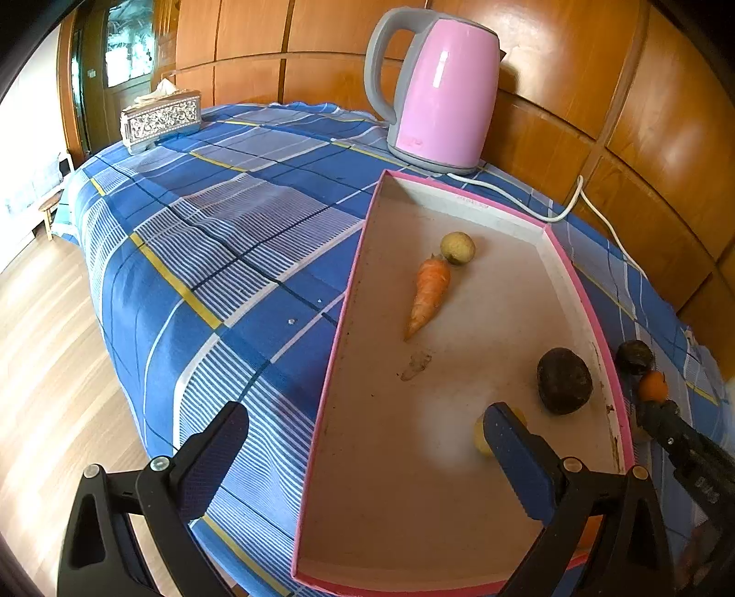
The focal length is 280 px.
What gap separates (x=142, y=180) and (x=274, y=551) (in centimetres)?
42.5

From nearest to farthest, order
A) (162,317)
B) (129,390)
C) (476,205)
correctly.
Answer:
(162,317)
(129,390)
(476,205)

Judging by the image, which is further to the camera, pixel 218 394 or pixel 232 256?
pixel 232 256

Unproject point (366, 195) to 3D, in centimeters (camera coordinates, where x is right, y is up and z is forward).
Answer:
(0.2, 12.8, 27.1)

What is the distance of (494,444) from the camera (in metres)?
0.097

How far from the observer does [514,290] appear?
0.208 m

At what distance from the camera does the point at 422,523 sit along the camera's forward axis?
3.93 inches

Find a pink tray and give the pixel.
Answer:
(342, 330)

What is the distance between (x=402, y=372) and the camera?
0.483 ft

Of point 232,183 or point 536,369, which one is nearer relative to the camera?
point 536,369

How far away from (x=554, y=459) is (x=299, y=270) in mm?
174

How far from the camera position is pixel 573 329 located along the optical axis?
0.619ft

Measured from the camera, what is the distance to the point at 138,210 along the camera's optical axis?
21.3 cm

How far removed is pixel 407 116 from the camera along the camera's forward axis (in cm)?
30.6

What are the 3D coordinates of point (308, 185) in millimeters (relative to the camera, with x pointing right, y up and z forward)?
(-60, 142, 270)

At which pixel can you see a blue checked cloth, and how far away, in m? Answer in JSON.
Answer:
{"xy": [221, 238], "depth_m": 0.194}

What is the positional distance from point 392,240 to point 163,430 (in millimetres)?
223

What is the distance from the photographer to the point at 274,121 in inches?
17.71

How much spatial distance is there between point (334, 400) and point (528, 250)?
250 millimetres
